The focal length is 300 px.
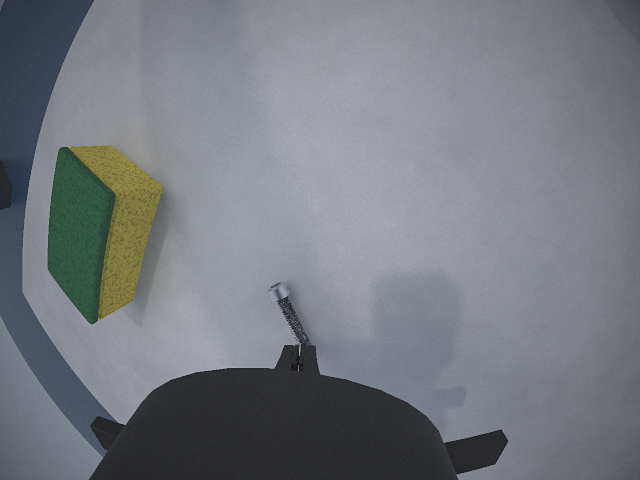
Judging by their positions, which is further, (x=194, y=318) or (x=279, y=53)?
(x=194, y=318)

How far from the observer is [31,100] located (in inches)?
42.63

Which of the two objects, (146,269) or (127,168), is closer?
(127,168)

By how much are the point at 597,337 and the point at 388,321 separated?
0.387 ft

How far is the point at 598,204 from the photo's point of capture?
0.289 ft

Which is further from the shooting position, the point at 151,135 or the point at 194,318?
the point at 194,318

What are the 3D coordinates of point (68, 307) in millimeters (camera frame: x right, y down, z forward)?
(-235, 63, 201)

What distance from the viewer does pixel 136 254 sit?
14.3 cm

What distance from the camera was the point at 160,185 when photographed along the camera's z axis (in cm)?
13.5

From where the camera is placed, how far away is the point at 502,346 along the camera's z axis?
0.12m

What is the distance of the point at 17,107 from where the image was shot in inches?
45.32

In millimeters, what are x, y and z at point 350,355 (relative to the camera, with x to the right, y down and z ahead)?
(15, 56, 134)

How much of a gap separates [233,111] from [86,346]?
0.26 metres

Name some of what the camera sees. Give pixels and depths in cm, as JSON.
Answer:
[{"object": "sponge", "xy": [99, 227], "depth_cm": 10.7}, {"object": "bolt", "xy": [288, 311], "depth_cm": 12.8}]

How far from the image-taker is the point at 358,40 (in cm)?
9.9

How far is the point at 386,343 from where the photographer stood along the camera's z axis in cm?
12.8

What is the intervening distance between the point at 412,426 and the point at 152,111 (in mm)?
169

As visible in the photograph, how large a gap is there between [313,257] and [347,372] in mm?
62
